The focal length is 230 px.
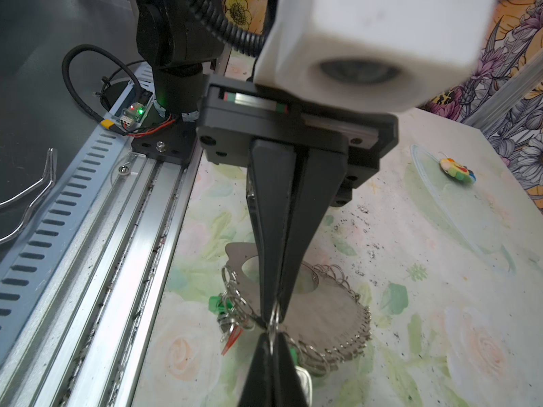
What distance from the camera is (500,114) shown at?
65.2 centimetres

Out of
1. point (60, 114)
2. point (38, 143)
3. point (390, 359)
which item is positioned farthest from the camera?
point (60, 114)

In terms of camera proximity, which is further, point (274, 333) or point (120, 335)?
point (120, 335)

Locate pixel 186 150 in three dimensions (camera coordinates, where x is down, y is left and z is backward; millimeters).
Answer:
(-65, 112, -303)

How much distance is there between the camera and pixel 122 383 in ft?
0.55

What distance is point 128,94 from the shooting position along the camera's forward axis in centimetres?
34.7

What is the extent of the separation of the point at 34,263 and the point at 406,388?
0.37 m

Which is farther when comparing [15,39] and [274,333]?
[15,39]

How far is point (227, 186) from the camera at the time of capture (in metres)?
0.30

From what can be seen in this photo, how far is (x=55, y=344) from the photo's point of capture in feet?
0.56

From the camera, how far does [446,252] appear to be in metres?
0.34

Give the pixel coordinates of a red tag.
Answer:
(229,344)

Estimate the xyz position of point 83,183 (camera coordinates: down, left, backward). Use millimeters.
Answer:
(-20, 204, -249)

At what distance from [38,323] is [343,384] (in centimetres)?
26.3

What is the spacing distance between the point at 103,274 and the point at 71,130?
184mm

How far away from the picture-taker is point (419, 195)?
405 mm

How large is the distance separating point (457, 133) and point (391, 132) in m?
0.66

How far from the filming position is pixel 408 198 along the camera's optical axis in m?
0.39

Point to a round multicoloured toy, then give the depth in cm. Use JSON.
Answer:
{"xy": [456, 171], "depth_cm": 45.2}
